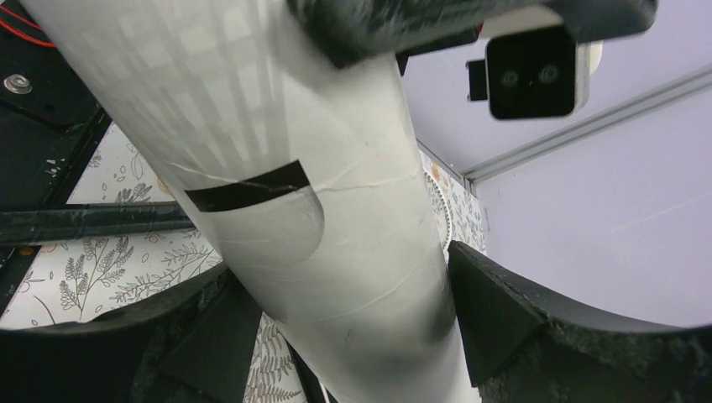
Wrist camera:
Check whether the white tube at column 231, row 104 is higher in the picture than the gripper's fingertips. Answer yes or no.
yes
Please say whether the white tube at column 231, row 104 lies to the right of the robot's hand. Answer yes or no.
no
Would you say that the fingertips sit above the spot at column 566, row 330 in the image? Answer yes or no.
yes
